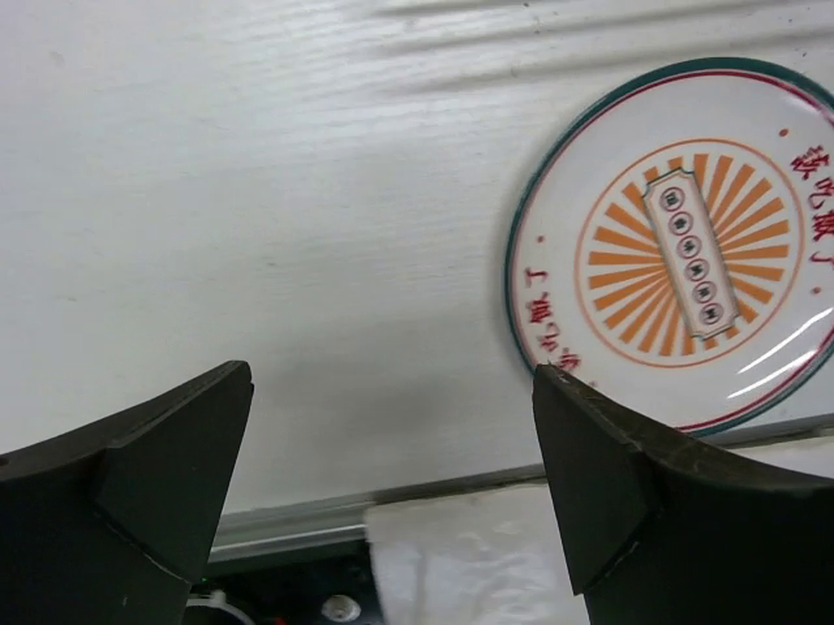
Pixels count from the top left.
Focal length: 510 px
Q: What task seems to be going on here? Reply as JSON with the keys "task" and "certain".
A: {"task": "possibly moving the gripper near a plate to pick it up or just after putting it down", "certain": false}
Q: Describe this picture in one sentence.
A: Two dark gripper fingers reach over a white surface on which lies a round white plate with a green rim, red Chinese characters and an orange sunburst design.
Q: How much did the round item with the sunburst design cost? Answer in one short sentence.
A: I can't tell its price from the photo.
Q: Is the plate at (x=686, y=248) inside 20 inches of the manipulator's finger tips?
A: Yes.
